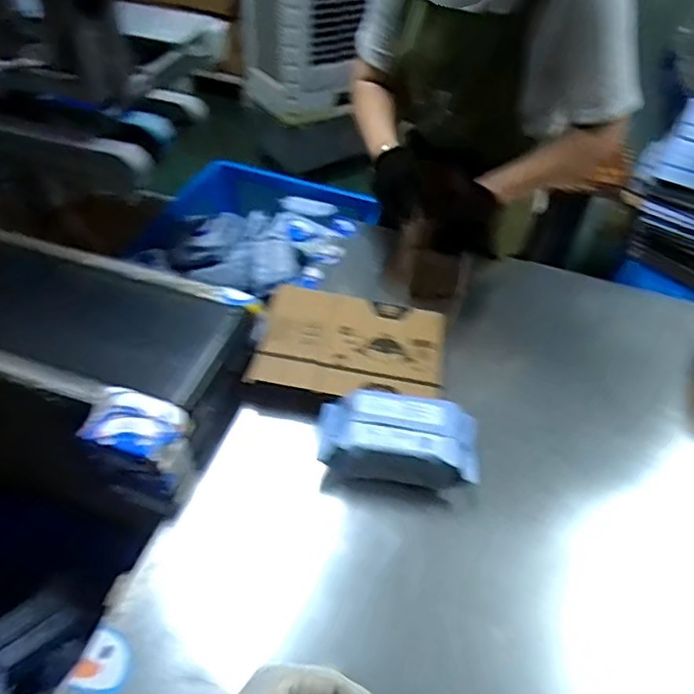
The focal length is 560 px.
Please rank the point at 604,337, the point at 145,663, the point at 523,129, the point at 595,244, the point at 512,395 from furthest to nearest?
the point at 595,244, the point at 512,395, the point at 604,337, the point at 523,129, the point at 145,663

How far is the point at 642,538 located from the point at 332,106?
1837 mm

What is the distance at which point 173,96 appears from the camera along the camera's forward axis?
1093mm

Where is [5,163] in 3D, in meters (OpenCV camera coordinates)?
(-0.724, -0.388, 1.184)

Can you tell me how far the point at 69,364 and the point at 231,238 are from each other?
620mm

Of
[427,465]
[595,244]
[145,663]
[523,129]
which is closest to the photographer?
[145,663]

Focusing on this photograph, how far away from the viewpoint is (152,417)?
705 mm

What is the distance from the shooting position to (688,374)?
3.368ft

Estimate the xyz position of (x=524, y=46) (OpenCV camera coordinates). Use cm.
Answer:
(27.8, -47.2, 87.9)

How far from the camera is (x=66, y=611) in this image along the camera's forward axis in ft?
3.49

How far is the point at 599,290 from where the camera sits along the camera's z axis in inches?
45.84

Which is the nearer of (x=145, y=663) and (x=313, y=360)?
(x=145, y=663)

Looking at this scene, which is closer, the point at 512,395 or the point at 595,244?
the point at 512,395

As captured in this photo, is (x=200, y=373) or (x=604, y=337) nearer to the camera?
(x=200, y=373)

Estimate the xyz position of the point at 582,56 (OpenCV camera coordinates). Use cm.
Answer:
(36.3, -44.8, 86.2)

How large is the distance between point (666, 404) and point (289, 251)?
96.3cm

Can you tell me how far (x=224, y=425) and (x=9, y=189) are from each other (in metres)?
0.81

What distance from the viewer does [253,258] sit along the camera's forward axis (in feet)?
4.72

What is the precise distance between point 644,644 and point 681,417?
1.337 feet

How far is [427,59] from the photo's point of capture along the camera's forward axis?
39.22 inches

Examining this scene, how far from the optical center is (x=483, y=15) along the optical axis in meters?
0.90

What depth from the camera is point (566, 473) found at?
116.8 cm

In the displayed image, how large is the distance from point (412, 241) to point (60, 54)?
2.171 ft
